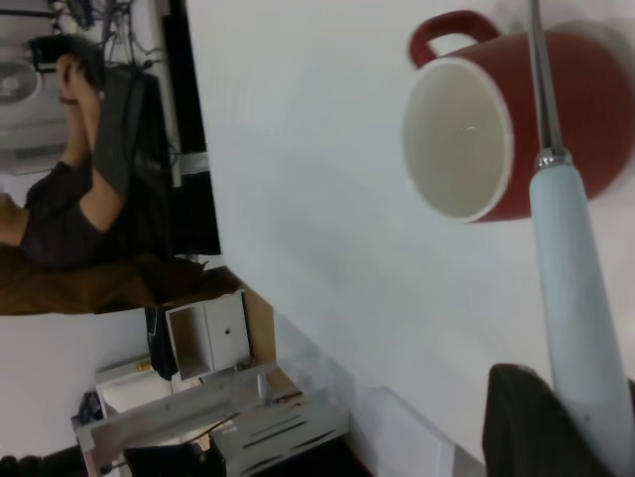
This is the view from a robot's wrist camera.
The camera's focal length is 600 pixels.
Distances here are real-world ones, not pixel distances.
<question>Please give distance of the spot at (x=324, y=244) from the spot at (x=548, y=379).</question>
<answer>0.28 m</answer>
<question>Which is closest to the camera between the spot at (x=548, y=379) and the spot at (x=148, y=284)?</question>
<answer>the spot at (x=548, y=379)</answer>
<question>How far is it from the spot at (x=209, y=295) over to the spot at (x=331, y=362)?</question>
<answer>1.07 m</answer>
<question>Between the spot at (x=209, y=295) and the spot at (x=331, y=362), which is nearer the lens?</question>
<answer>the spot at (x=331, y=362)</answer>
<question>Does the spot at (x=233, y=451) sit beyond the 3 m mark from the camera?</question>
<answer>no</answer>
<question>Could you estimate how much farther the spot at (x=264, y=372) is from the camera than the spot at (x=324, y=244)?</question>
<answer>1.14 m</answer>
